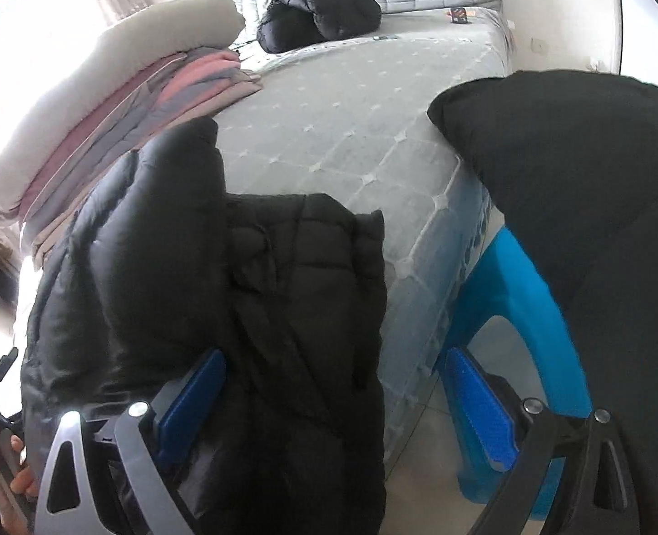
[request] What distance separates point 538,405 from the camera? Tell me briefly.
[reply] From the viewpoint of this photo, point 538,405 is 6.0 cm away.
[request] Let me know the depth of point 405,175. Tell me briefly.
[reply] Point 405,175 has a depth from the camera of 23.3 cm.
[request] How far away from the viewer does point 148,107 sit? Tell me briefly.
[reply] The range from the camera to point 148,107 is 54.0 cm.
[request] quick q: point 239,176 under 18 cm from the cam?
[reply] no
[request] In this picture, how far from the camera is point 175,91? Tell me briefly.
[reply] Looking through the camera, point 175,91 is about 54.0 cm away.
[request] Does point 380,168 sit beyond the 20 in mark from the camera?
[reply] no
